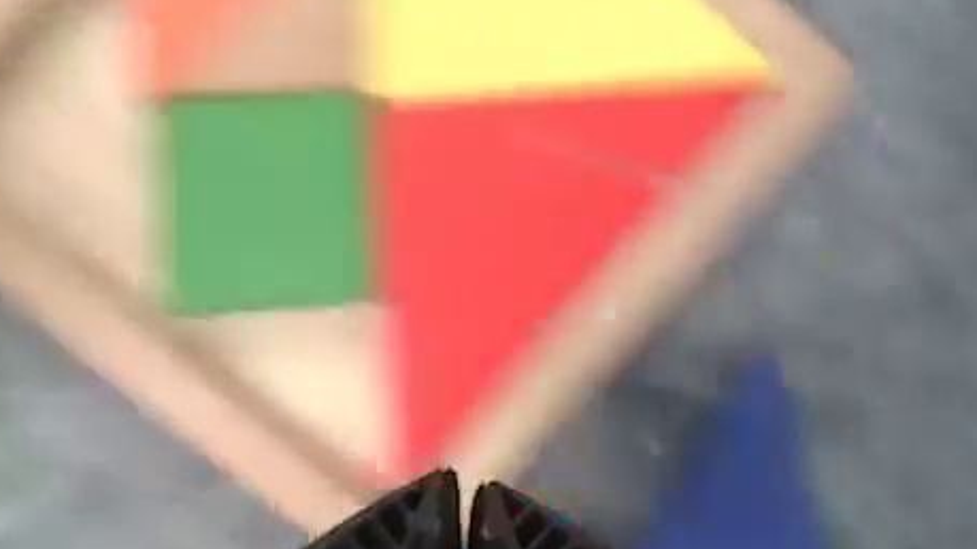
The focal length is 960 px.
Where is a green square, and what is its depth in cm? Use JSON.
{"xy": [265, 171], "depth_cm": 16.6}
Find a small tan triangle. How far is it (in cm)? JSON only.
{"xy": [288, 43], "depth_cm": 16.3}
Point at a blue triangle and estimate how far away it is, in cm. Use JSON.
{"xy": [733, 545], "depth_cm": 17.1}
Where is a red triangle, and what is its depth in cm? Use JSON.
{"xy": [505, 198], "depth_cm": 16.4}
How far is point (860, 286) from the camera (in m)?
0.177
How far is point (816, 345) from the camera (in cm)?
17.7
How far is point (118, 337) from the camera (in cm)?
16.2
